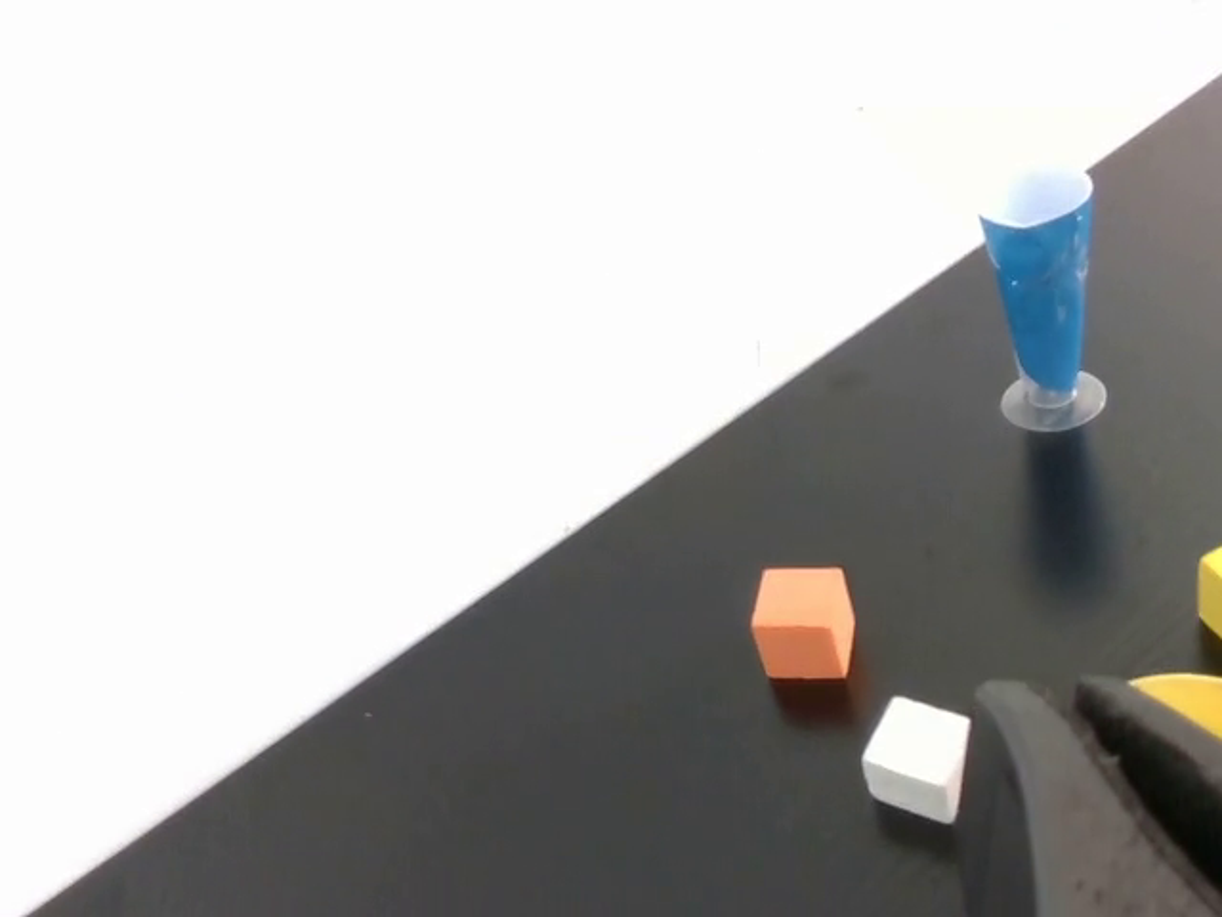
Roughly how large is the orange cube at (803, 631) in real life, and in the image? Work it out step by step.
Physical size ~ 5.0 cm
Opposite edges: (803, 568), (803, 677)
Size in pixels = 677 - 568 = 109 px
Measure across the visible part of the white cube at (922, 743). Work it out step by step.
Physical size ~ 4.1 cm
Opposite edges: (902, 808), (933, 708)
Size in pixels = sqrt((933 - 902)**2 + (808 - 708)**2) = 105 px
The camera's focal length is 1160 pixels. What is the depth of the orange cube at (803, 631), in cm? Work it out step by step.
Depth = focal length * physical size / size in pixels = 1160 * 5.0 / 109 = 53.2 cm
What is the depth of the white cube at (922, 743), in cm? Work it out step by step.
Depth = focal length * physical size / size in pixels = 1160 * 4.1 / 105 = 45.3 cm
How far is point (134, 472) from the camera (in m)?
0.530
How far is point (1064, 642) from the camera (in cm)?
50.9
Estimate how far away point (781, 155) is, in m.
0.675
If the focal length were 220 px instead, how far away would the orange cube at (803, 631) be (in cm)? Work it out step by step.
Depth = focal length * physical size / size in pixels = 220 * 5.0 / 109 = 10.1 cm
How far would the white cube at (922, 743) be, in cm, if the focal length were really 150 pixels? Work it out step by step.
Depth = focal length * physical size / size in pixels = 150 * 4.1 / 105 = 5.9 cm
